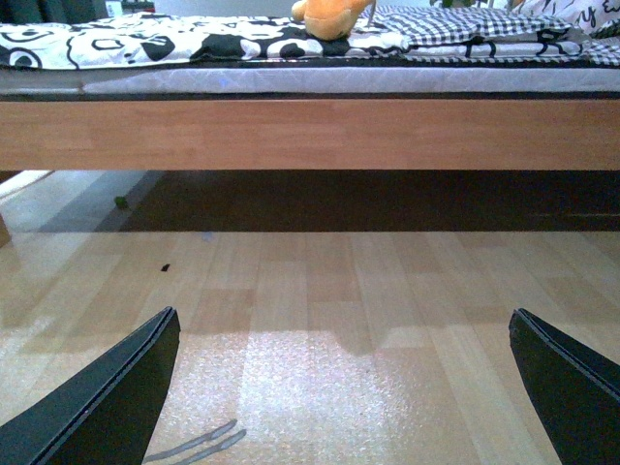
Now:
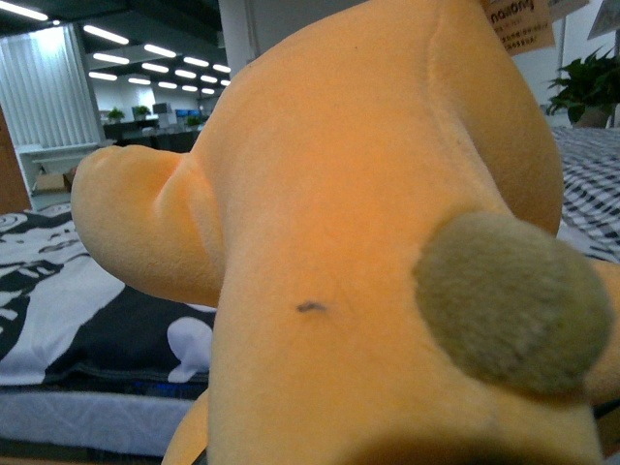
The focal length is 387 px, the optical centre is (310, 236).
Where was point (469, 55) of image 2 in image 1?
out of view
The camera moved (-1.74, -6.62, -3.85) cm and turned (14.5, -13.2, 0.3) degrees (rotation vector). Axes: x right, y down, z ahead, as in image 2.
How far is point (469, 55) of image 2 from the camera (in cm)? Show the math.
In image 1: out of view, so can't triangulate
Depth by eye ≈ 9.6 cm
